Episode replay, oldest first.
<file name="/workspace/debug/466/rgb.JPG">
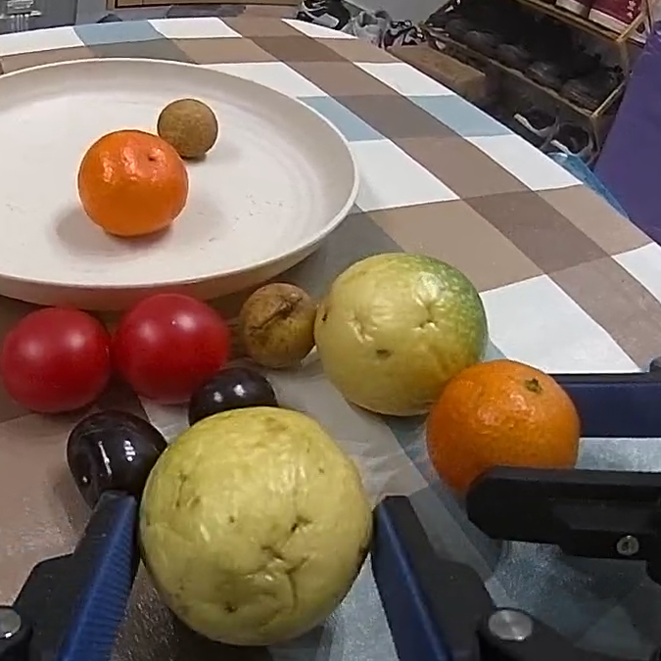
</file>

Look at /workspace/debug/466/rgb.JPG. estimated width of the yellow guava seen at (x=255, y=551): 4.5 centimetres
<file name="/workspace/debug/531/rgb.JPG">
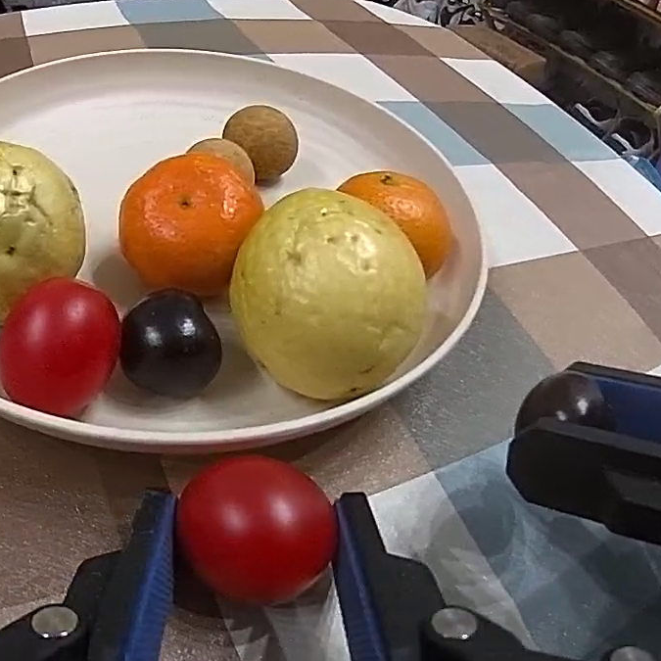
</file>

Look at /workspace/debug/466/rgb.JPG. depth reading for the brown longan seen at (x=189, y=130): 25.8 centimetres
